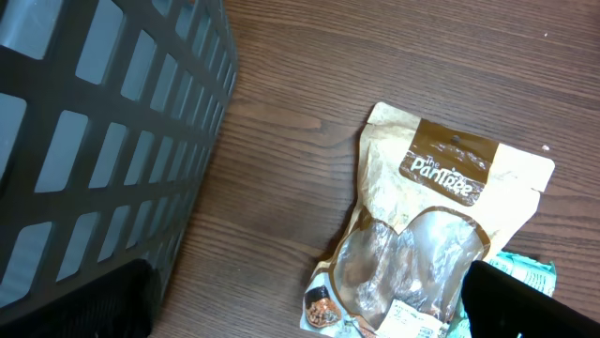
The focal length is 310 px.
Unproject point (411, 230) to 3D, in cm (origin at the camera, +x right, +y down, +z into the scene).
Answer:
(9.4, 5.2, 26.0)

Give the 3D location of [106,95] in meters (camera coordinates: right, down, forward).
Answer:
(-0.072, -0.027, 0.111)

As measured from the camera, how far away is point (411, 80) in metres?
0.300

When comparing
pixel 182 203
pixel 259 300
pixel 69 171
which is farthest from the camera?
pixel 259 300

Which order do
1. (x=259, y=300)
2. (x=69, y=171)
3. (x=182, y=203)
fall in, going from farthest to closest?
(x=259, y=300), (x=182, y=203), (x=69, y=171)

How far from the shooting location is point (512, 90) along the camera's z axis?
0.296 metres

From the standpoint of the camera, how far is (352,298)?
0.267m

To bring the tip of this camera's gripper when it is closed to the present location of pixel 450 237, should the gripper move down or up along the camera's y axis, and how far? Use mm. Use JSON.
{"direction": "down", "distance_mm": 24}

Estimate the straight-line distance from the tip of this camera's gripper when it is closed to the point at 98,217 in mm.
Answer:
97

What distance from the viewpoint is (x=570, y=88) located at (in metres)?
0.293

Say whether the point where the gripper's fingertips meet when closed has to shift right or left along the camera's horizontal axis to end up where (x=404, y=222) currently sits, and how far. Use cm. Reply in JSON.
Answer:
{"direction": "right", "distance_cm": 8.9}

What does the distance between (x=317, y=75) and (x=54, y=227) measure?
25.1 centimetres

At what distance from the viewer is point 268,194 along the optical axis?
0.302 m

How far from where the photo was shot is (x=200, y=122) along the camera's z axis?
8.98 inches

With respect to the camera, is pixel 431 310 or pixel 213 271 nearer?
pixel 431 310

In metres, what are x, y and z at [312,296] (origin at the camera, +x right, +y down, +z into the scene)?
(0.010, 0.115, 0.276)

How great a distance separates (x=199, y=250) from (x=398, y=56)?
277 mm

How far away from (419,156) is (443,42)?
126mm

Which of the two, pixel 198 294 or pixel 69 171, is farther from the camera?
pixel 198 294

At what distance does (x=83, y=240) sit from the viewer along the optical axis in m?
0.127

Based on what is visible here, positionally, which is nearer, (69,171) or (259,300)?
(69,171)

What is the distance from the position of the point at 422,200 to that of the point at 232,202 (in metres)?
0.177

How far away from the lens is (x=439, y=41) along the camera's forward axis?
30.1 cm

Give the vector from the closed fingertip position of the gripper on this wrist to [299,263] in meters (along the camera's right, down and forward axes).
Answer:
(-0.001, 0.058, 0.204)

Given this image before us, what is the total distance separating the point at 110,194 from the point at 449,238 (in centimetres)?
25.1

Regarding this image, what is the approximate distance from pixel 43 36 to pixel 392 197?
24.1 cm

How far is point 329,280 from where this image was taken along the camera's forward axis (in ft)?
0.899
